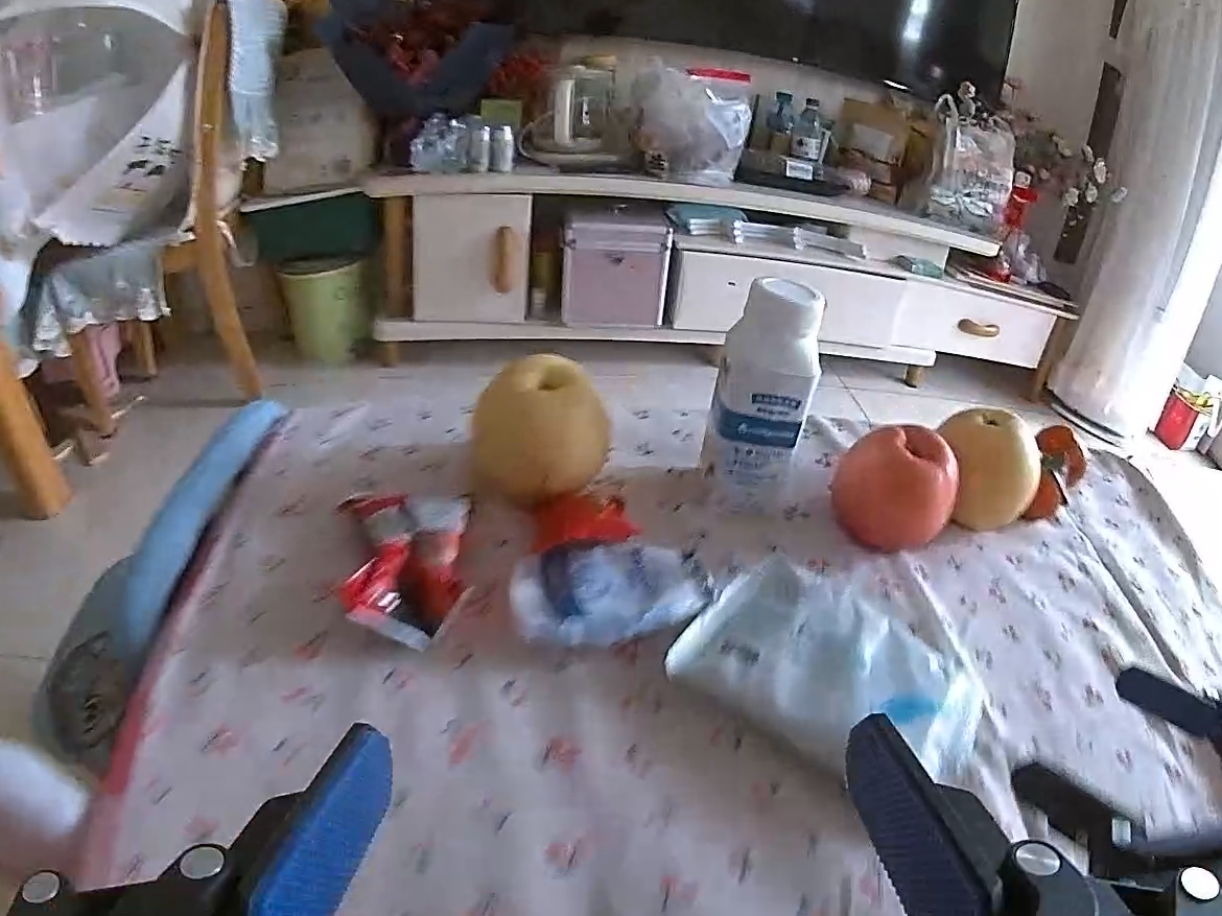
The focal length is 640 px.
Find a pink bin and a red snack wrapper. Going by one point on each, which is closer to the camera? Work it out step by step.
Pink bin: pixel (617, 257), depth ≈ 119.6 cm
Red snack wrapper: pixel (577, 517), depth ≈ 31.8 cm
Compare the depths: 31.8 < 119.6
Answer: red snack wrapper
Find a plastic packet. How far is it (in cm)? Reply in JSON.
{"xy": [809, 654], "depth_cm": 27.4}
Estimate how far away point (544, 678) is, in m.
0.281
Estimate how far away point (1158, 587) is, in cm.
36.3
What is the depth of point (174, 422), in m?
1.174
